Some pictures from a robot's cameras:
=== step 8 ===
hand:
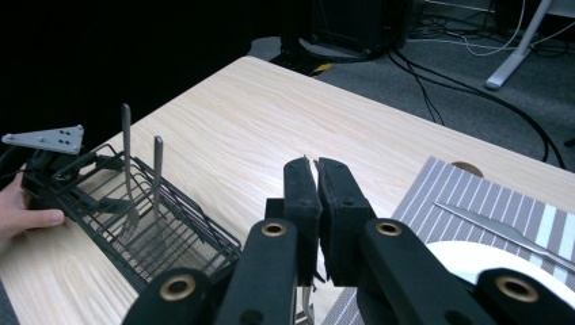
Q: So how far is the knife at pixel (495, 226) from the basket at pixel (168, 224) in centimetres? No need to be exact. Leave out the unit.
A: 43
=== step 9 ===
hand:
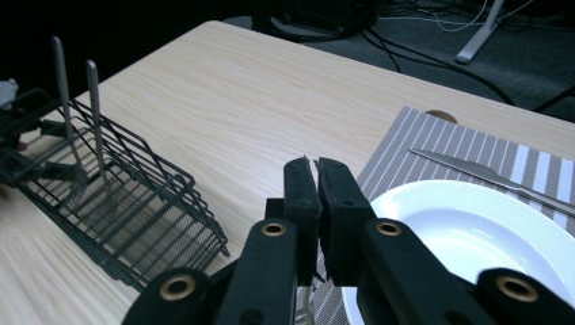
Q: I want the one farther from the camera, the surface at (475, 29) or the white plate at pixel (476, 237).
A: surface at (475, 29)
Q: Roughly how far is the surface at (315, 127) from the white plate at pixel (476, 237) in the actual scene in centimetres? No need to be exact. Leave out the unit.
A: 24
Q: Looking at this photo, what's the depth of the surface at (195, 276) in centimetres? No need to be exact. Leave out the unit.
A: 6
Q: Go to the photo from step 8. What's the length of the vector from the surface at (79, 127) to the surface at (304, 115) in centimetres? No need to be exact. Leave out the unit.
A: 35
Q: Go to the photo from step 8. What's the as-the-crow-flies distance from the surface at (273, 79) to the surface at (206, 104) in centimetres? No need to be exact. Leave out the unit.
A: 16
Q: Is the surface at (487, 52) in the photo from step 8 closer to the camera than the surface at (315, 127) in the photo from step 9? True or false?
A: false
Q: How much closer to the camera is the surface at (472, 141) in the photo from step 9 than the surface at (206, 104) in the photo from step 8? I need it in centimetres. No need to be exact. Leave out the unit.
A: 22
